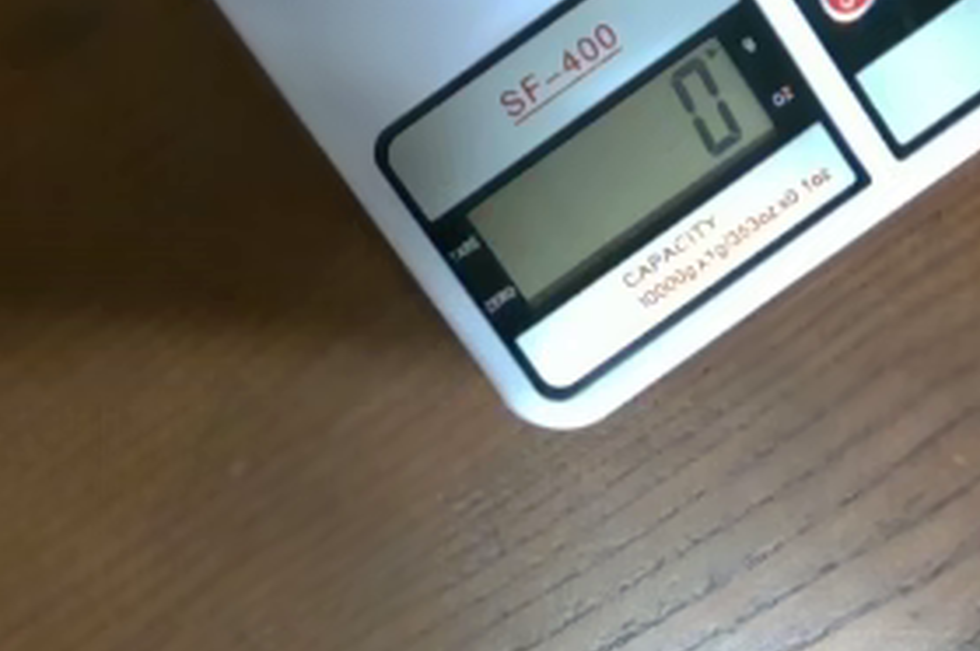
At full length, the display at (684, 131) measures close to 5.2 cm.
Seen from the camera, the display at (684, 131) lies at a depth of 19.3 cm.
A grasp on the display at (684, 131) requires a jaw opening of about 1.9 cm.
